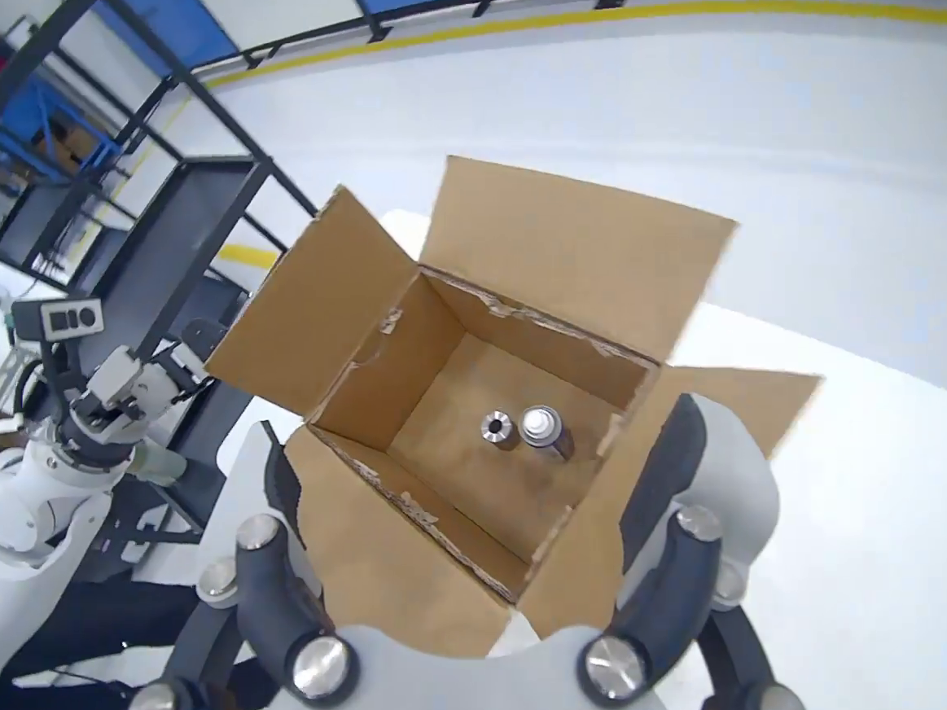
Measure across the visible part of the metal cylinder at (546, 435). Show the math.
Actual size ≈ 4.2 cm
Endpoints: (541, 449), (557, 412)
Size in pixels = √((557 − 541)² + (449 − 412)²) = 40 px
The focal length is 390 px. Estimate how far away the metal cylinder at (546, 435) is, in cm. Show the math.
Depth = focal length × actual size ÷ size in pixels = 390 × 4.2 ÷ 40 = 41.0 cm
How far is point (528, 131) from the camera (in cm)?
167.7
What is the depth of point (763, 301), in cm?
106.5
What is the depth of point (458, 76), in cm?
202.4
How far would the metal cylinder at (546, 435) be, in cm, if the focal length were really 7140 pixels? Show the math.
Depth = focal length × actual size ÷ size in pixels = 7140 × 4.2 ÷ 40 = 749.7 cm
